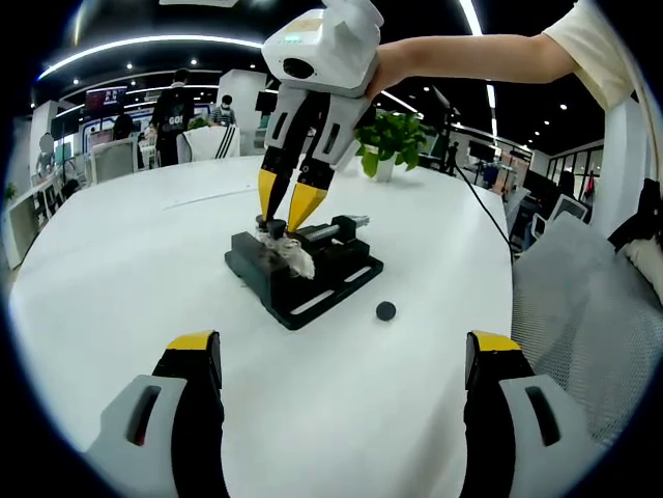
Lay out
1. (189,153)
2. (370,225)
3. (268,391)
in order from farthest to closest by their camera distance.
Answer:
(189,153) → (370,225) → (268,391)

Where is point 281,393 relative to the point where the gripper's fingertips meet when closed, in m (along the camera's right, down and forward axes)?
(-0.043, 0.044, 0.003)

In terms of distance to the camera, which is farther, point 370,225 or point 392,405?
point 370,225

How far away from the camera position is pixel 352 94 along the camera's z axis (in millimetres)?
142

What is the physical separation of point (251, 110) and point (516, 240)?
5.331 metres

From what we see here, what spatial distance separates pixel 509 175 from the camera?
12.158ft

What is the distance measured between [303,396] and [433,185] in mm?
1071

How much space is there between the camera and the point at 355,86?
0.422 feet

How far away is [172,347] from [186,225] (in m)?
0.299

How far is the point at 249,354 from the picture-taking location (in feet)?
0.463

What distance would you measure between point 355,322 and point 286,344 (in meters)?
0.067

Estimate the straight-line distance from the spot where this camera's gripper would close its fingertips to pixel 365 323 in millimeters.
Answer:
79

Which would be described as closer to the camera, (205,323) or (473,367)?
(473,367)

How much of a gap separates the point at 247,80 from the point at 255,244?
17.798 feet

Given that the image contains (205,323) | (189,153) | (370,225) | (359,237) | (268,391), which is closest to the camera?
(268,391)

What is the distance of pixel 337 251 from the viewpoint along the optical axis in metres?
0.247

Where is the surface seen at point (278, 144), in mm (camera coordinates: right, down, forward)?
(-54, -85, 175)

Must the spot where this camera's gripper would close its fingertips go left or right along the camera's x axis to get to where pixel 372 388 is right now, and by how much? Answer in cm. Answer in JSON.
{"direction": "right", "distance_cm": 2.0}

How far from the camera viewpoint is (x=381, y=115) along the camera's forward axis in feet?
2.206

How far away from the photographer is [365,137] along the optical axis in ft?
2.317

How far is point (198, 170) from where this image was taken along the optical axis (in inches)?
25.89

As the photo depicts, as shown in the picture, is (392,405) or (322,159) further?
(322,159)

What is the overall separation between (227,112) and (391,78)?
3986 mm

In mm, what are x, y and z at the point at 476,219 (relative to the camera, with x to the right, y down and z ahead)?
(426, -68, 591)

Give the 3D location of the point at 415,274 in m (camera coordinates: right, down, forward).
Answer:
(0.100, 0.044, 0.274)

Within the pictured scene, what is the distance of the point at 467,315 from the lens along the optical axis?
0.209 meters

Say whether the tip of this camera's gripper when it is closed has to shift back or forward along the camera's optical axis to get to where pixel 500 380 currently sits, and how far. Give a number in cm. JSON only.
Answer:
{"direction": "back", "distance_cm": 6.1}
